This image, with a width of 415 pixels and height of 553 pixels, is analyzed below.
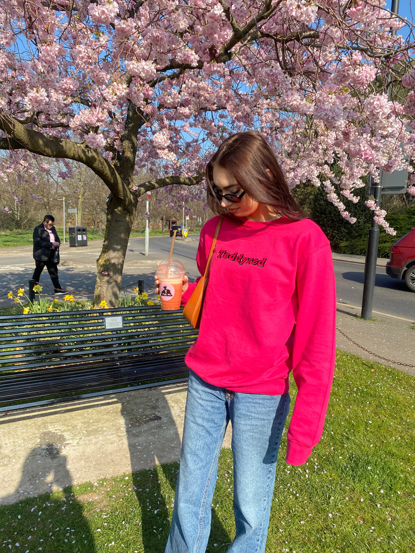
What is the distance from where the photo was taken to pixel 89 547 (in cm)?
197

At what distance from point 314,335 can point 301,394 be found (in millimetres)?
215

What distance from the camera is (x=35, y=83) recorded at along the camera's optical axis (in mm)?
4328

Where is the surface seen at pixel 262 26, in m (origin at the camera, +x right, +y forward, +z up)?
(0.61, 4.15, 2.80)

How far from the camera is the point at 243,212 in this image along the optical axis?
153 cm

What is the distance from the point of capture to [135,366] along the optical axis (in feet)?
11.9

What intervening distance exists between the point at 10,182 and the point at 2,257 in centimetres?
980

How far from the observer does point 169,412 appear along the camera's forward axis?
3.41m

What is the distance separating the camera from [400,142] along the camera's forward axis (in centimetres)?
588

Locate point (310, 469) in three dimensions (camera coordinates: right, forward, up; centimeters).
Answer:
(75, 269, -140)

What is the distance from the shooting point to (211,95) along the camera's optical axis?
5934 millimetres

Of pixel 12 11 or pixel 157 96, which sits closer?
pixel 12 11

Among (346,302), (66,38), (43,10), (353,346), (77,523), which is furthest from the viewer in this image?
(346,302)

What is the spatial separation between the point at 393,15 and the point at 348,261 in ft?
48.7

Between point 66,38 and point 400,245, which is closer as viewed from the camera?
point 66,38

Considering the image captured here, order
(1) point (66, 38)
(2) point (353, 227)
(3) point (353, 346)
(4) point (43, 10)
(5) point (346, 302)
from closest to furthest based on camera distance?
(4) point (43, 10) < (1) point (66, 38) < (3) point (353, 346) < (5) point (346, 302) < (2) point (353, 227)

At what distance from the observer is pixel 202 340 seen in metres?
1.58

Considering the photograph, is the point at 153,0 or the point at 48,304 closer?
the point at 153,0

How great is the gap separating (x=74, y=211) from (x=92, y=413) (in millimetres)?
21222

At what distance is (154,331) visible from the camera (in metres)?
3.91

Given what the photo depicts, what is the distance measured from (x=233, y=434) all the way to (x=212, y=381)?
23 cm

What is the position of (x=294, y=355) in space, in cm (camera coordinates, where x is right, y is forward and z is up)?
(33, 142, -30)

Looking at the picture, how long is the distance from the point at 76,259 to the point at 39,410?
1450 centimetres
